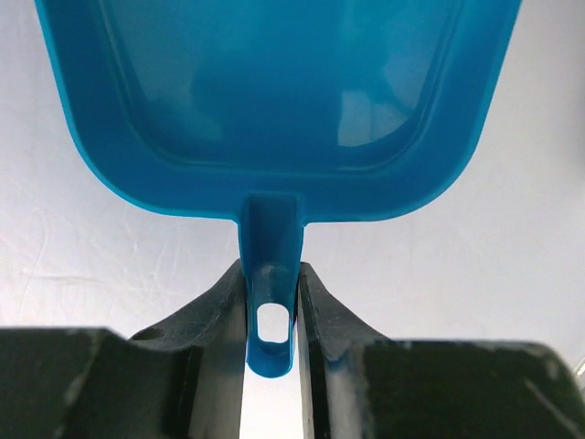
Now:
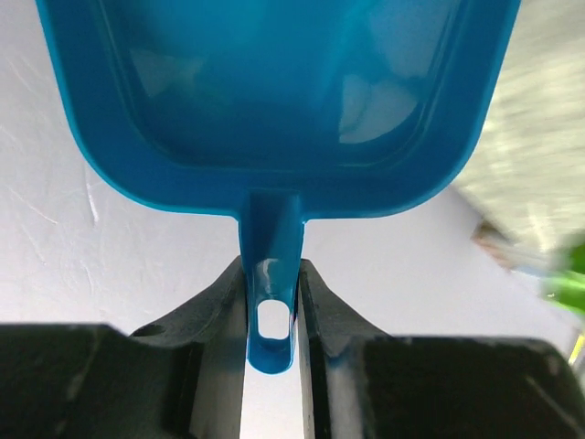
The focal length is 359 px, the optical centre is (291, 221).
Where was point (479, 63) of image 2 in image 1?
moved
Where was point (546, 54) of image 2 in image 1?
out of view
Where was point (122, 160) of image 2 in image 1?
moved
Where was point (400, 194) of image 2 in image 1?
moved
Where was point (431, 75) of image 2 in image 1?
moved
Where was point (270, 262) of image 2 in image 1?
moved
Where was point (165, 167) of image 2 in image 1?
moved
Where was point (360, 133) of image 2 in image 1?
moved
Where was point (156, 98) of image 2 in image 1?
moved
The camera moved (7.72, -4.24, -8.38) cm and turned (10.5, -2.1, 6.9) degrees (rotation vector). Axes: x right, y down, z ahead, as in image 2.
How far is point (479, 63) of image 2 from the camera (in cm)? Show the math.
In image 1: it moved, so can't triangulate
Depth ≈ 9.5 cm
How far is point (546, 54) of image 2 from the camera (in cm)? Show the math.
In image 1: out of view, so can't triangulate
Depth ≈ 15.1 cm
